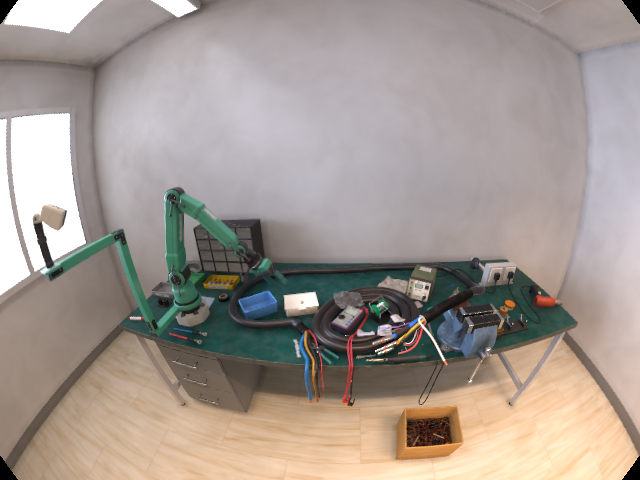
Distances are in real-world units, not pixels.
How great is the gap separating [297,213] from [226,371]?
982 millimetres

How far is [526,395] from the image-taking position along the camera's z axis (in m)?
0.917

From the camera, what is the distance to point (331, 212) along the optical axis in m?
1.363

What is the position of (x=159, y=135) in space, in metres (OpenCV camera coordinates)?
(-1.137, -0.740, 1.256)

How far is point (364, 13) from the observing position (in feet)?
2.944

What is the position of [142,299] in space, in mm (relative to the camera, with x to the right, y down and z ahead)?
(-647, 217, 656)

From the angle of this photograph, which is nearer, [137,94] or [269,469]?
[269,469]

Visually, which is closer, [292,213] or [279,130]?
[279,130]

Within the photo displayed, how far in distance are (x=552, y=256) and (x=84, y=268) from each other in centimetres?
415.9

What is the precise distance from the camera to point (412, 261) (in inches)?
56.21

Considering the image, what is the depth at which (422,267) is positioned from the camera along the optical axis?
3.687 feet

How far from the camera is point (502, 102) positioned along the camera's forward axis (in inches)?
38.83

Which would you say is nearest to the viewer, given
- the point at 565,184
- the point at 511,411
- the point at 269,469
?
the point at 269,469

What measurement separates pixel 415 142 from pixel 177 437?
2303 mm

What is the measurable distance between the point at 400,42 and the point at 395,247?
1.282 metres

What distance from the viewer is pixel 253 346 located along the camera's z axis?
797 mm

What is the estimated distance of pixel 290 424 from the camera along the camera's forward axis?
108.9 centimetres

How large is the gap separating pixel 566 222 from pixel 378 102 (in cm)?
189.3

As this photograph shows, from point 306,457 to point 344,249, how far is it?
50.57 inches

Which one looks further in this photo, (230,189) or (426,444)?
(230,189)

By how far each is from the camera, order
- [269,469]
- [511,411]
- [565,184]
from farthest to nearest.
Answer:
[565,184] > [511,411] > [269,469]

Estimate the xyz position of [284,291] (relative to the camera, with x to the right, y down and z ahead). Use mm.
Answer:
(-183, 265, 1167)

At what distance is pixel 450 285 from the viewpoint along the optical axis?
111.2cm
